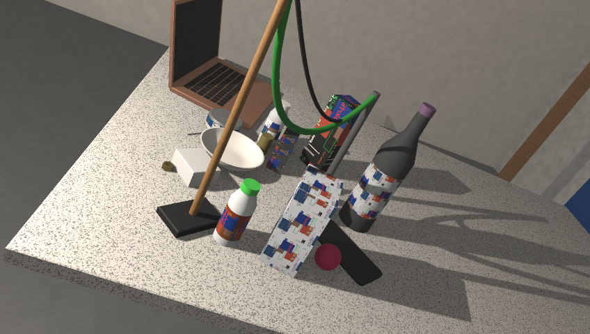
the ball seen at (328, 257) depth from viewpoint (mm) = 797
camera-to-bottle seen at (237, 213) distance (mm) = 728
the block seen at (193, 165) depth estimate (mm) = 847
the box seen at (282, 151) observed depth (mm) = 1022
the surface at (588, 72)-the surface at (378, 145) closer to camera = surface at (378, 145)
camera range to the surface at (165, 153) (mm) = 904
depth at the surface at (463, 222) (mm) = 1245
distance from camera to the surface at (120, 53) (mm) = 2680
